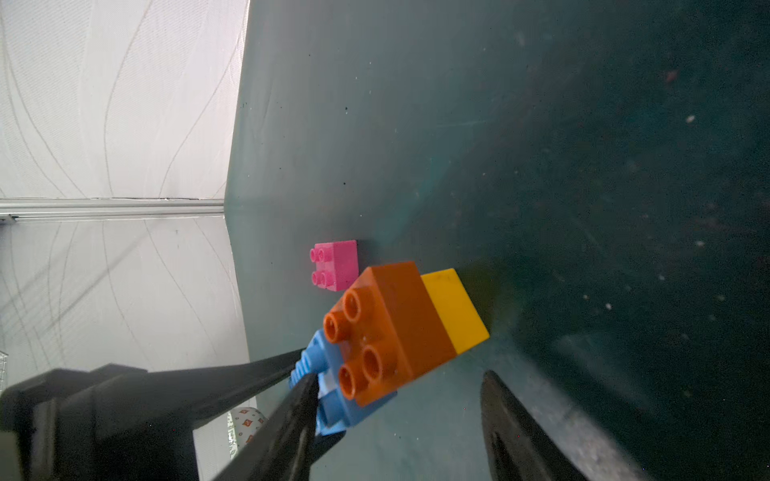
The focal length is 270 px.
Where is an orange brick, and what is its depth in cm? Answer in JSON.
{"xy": [383, 324], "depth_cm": 8.1}
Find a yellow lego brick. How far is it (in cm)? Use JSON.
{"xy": [458, 314], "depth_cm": 11.4}
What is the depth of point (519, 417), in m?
0.072
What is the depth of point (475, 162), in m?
0.117
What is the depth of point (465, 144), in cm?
12.1
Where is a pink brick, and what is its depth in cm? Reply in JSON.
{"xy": [335, 256], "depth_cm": 18.8}
